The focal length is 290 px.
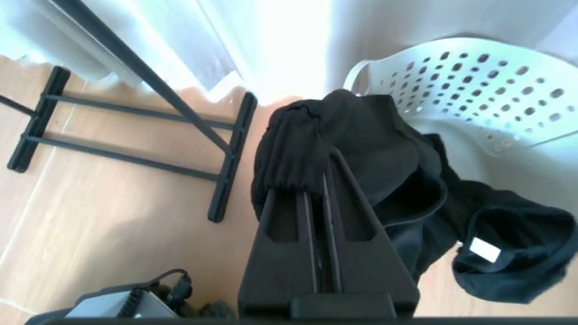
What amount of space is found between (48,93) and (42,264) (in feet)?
1.987

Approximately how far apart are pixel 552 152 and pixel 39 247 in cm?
138.7

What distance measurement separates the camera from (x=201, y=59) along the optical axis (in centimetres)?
83.3

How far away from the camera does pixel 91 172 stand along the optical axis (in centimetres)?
97.3

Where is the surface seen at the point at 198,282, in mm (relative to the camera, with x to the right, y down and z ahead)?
(-250, 329, 816)

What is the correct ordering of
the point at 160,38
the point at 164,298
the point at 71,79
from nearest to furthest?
the point at 164,298
the point at 160,38
the point at 71,79

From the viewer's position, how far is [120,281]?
0.856 m

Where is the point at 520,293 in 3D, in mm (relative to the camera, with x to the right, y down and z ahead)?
(353, 198, 444)

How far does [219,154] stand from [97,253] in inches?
18.81

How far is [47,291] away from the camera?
2.898ft

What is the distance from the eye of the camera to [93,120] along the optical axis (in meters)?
1.033

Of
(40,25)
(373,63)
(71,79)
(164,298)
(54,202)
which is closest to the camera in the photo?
(373,63)

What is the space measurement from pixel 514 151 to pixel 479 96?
0.491 ft

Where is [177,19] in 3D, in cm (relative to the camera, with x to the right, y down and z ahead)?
(-26.4, -34.5, 69.7)

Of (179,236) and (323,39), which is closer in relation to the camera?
(323,39)

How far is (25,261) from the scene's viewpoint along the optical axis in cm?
92.0

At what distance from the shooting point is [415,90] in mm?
671

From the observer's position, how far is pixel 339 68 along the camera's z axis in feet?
2.317

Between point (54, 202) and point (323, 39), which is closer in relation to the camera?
point (323, 39)

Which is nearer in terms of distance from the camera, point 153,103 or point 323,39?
point 323,39

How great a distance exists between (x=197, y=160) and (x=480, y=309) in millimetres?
855

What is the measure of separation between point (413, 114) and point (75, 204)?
3.519 ft

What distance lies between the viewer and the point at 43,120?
1.052 m
